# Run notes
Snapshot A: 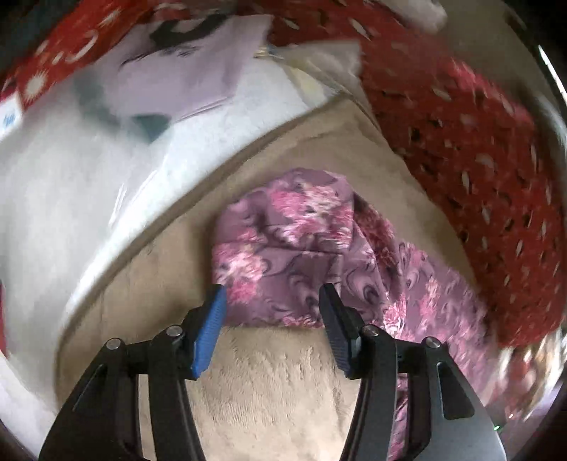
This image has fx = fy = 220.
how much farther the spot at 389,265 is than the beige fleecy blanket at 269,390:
1.0 inches
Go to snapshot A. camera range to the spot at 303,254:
5.3 inches
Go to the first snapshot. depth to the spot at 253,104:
7.8 inches
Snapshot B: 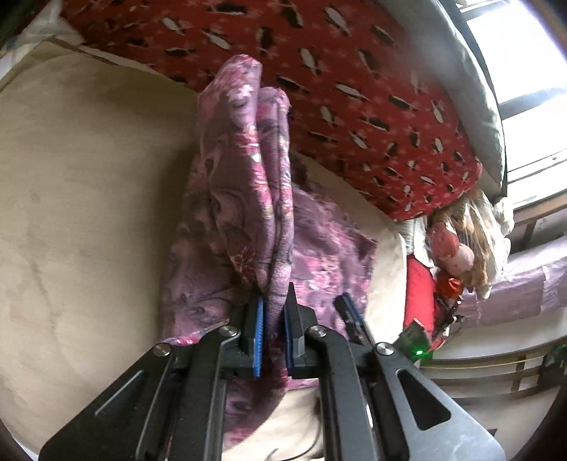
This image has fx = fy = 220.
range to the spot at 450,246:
25.6 inches
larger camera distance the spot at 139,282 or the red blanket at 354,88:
the red blanket at 354,88
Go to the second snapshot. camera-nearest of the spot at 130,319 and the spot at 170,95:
the spot at 130,319
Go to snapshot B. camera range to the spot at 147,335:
6.0 inches
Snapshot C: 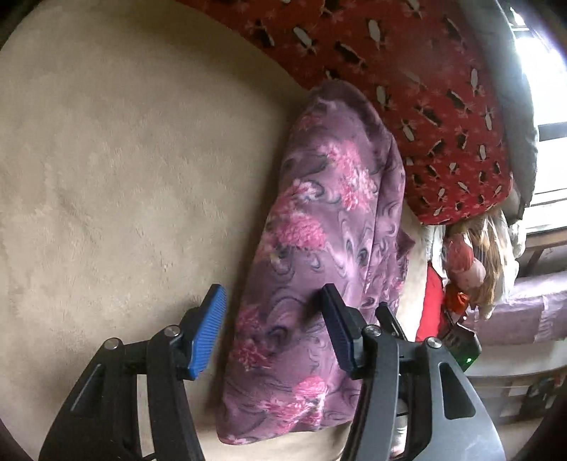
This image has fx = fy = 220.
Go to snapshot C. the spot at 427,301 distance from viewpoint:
22.4 inches
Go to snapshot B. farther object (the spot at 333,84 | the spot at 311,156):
the spot at 311,156
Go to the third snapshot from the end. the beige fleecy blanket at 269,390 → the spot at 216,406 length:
1.5 inches
